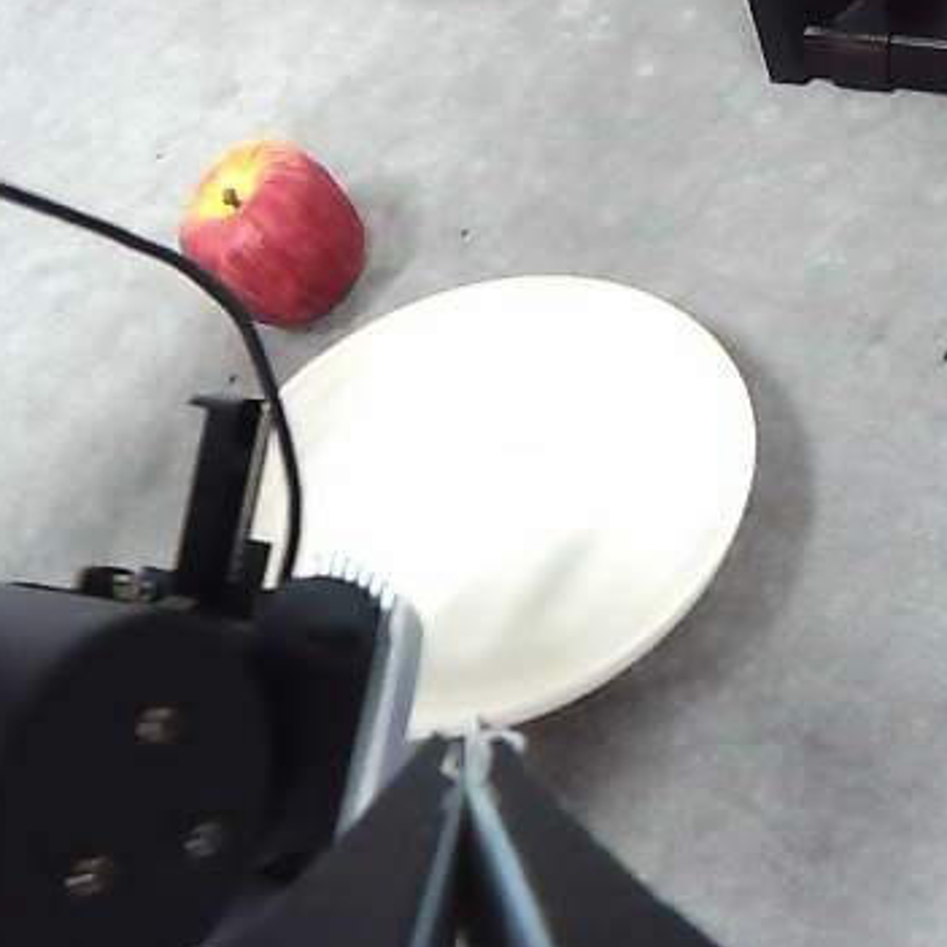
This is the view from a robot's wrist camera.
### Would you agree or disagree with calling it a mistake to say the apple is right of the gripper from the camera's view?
agree

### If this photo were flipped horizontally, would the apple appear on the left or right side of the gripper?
right

